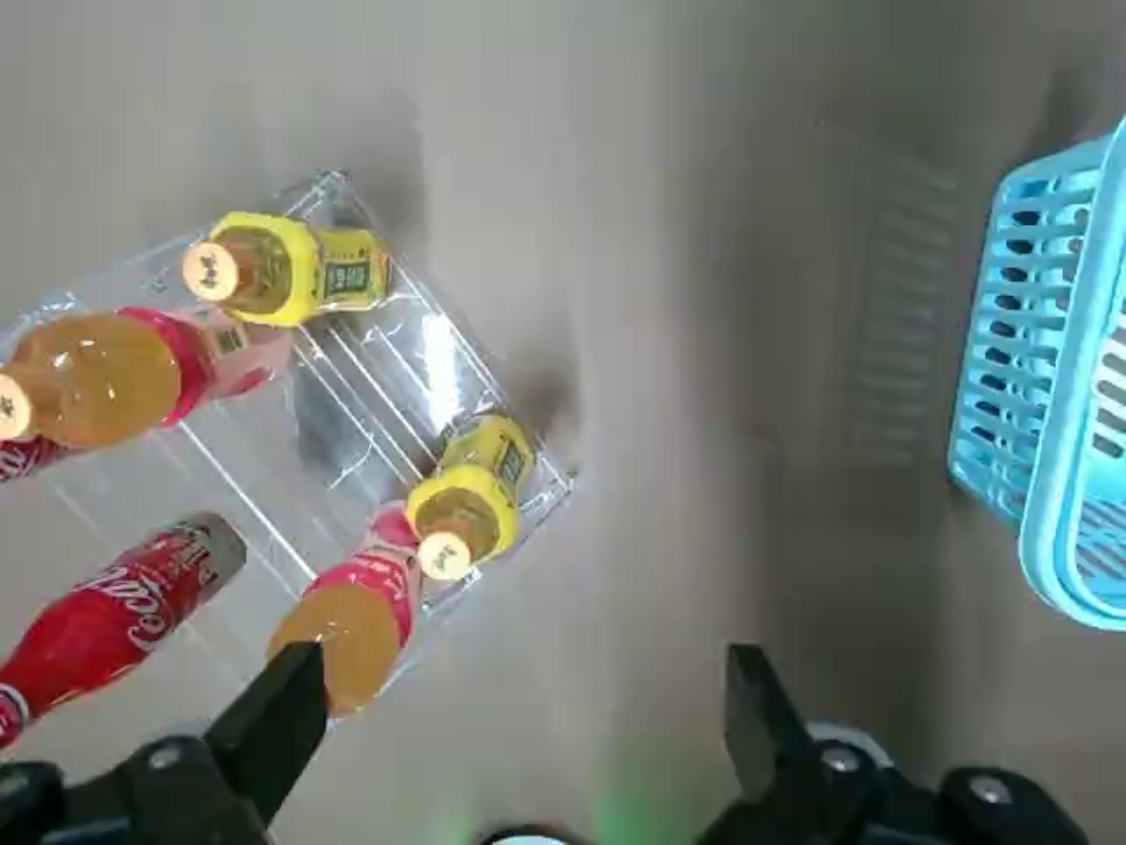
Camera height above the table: 559 mm
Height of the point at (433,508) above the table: 183 mm
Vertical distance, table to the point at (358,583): 211 mm
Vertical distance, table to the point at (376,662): 246 mm
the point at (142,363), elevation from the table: 238 mm
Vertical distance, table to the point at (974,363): 20 mm
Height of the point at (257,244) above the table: 191 mm
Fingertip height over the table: 421 mm
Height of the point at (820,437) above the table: 0 mm
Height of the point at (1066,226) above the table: 116 mm
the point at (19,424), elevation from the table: 294 mm
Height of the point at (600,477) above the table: 0 mm
